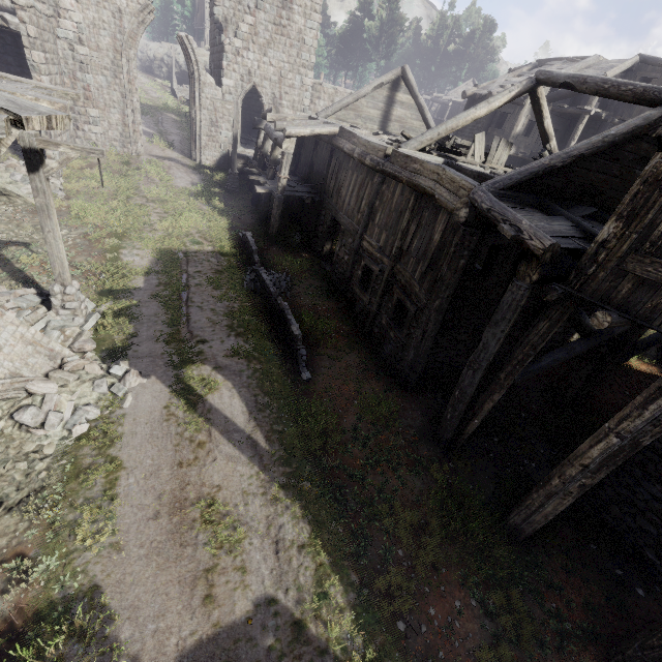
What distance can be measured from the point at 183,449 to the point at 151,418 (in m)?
1.13

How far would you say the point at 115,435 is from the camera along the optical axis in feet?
23.1

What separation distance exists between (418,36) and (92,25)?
3151 inches

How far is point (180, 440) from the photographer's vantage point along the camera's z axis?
7.30 metres

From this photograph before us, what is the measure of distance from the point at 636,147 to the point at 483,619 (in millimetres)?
11607

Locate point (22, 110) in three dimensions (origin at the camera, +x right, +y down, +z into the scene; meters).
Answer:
(-2.73, -1.96, 2.93)

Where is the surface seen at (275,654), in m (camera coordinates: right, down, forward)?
(-0.83, 4.87, 4.99)

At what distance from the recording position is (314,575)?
5.89m

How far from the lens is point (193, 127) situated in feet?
72.5

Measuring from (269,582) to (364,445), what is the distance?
12.0 ft

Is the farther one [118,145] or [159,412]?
[118,145]

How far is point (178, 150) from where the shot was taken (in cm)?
2405

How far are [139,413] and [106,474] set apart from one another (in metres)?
1.47

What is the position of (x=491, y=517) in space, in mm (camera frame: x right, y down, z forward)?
(3419, 3968, 7035)

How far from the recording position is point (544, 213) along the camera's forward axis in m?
8.30

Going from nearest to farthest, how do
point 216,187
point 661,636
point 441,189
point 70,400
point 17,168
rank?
point 661,636 < point 70,400 < point 441,189 < point 17,168 < point 216,187

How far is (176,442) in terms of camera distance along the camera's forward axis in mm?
7234

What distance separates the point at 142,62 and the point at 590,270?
72793mm

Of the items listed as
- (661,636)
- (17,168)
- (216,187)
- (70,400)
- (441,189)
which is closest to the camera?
(661,636)

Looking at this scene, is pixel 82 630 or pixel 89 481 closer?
pixel 82 630

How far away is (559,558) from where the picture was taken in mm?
7066

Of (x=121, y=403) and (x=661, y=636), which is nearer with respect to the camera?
(x=661, y=636)

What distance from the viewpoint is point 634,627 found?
6379 millimetres
